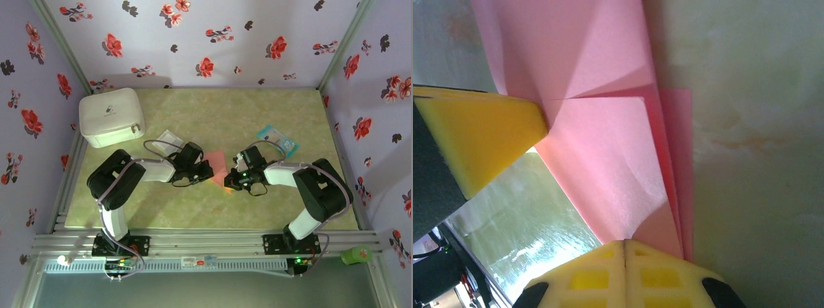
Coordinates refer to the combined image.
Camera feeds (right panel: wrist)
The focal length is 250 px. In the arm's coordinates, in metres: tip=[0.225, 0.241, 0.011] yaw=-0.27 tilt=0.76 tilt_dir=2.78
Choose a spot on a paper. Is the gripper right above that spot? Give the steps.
Paper: at (618, 167)
Going straight down, the gripper lands at: (628, 249)
Gap right in the picture ≈ -0.002 m
Gap up in the picture ≈ 0.034 m
Picture right, in the arm's axes = (cos(yaw), sin(yaw)) = (cos(-0.27), sin(-0.27)) = (0.964, -0.267)
Picture up, in the arm's axes = (-sin(yaw), cos(yaw)) = (0.267, 0.964)
Move = gap right × picture right + gap up × picture up = -0.002 × (0.964, -0.267) + 0.034 × (0.267, 0.964) = (0.007, 0.033) m
Target = tip + move = (0.225, 0.241) + (0.007, 0.033) = (0.232, 0.274) m
Distance to move = √(0.007² + 0.033²) = 0.034 m
Lined up (within 0.02 m)? 0.034 ≥ 0.02, so no
